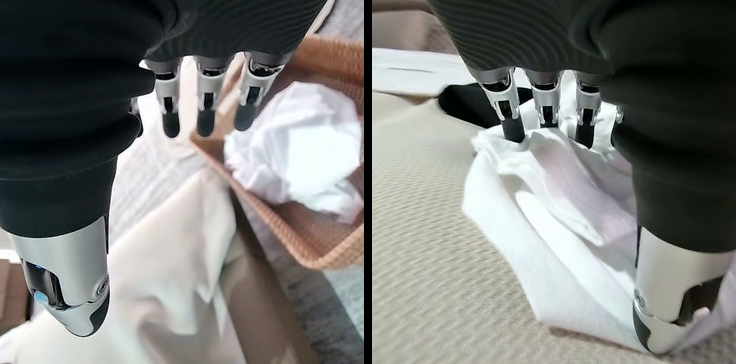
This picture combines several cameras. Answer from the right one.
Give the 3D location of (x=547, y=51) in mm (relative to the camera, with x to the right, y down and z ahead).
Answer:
(-2, -37, 69)

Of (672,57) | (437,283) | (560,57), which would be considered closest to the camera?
(672,57)

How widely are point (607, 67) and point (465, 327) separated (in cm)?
9.6

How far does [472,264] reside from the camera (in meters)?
0.106

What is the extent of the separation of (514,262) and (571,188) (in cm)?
5.3

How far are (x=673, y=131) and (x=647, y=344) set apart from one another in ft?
0.268

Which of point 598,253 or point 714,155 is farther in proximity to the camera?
point 598,253

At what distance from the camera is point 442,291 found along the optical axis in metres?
0.092

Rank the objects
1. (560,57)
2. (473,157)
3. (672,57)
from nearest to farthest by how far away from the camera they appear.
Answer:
(672,57) → (560,57) → (473,157)

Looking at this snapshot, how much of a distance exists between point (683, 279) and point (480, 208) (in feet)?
0.360

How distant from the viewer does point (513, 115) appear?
0.151m

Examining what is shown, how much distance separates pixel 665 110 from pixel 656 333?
0.076 metres

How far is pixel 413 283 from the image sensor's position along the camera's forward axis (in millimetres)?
94

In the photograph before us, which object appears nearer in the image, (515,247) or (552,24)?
(552,24)

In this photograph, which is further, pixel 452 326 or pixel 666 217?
pixel 452 326

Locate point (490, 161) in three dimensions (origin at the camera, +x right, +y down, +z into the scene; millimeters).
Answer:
(-42, -13, 161)

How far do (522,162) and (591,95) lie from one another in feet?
0.189

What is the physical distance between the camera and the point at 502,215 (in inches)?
5.32

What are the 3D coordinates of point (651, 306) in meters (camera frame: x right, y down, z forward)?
(0.033, 0.042, 0.077)

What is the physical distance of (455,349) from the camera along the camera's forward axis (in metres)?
0.076

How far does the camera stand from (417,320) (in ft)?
0.269

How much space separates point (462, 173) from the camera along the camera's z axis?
16.0cm

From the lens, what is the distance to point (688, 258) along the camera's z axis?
6.0cm
